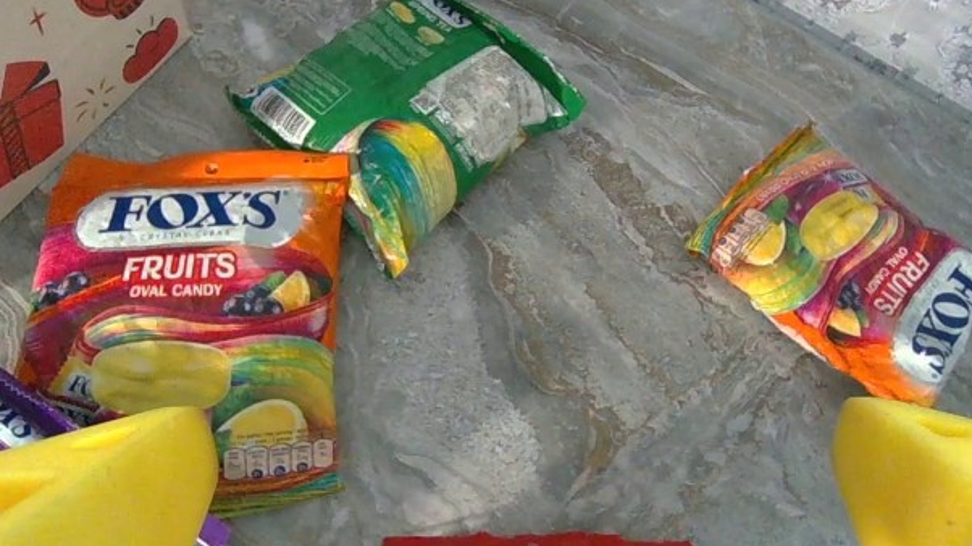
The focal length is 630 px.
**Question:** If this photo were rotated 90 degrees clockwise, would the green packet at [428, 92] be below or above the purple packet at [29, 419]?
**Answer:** Below.

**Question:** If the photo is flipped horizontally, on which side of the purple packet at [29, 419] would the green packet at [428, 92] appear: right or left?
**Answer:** Left.

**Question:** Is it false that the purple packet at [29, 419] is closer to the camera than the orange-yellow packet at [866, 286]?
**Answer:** No.

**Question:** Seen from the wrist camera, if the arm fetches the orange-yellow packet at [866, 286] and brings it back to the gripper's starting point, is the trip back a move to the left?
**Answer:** Yes.

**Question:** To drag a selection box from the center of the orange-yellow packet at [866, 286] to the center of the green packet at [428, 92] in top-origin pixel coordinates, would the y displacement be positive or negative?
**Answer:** Negative.

